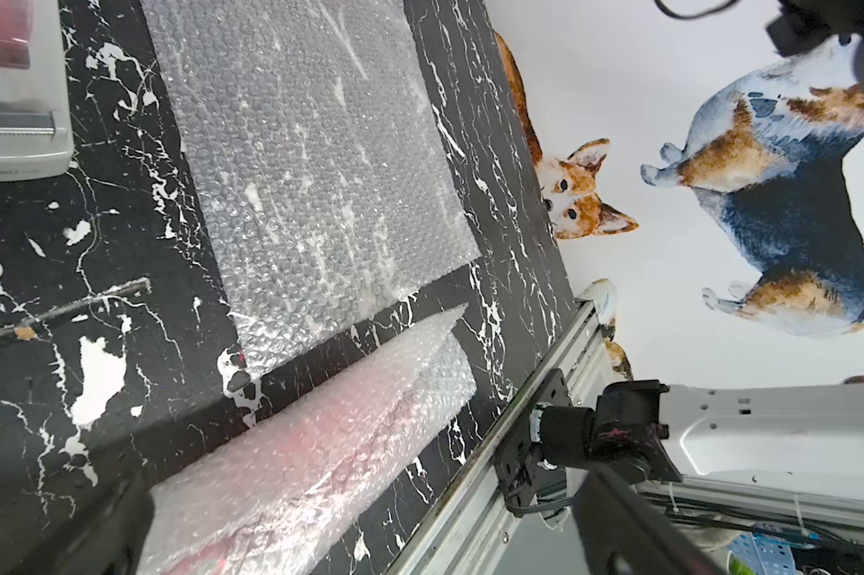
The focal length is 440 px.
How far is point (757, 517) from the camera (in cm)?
62.7
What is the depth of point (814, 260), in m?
0.568
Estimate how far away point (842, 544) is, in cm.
57.1
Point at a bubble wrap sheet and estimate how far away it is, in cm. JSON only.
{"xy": [258, 509], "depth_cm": 21.6}
